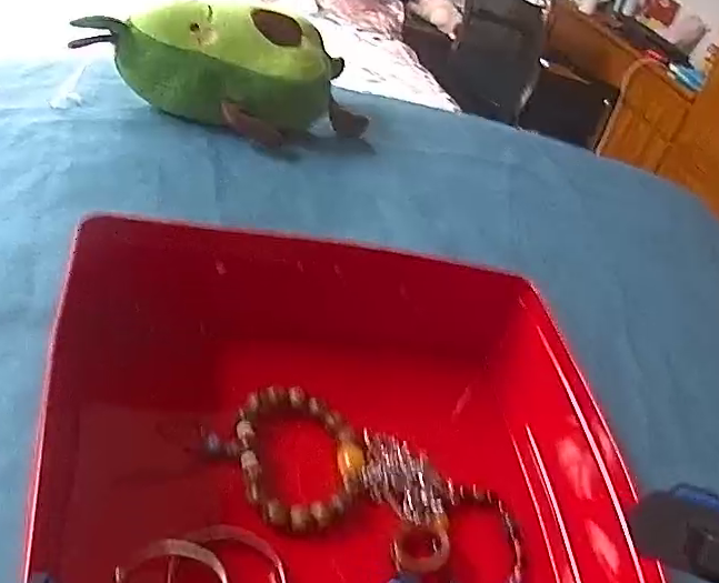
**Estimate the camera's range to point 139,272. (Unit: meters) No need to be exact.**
0.33

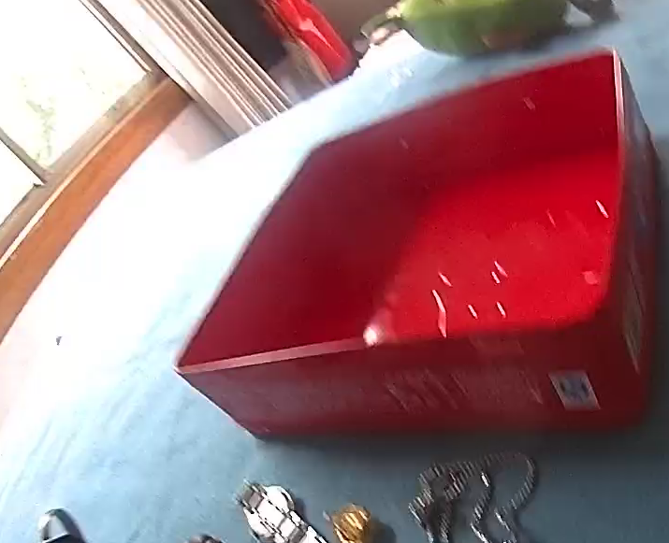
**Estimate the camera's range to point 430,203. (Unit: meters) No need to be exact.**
0.43

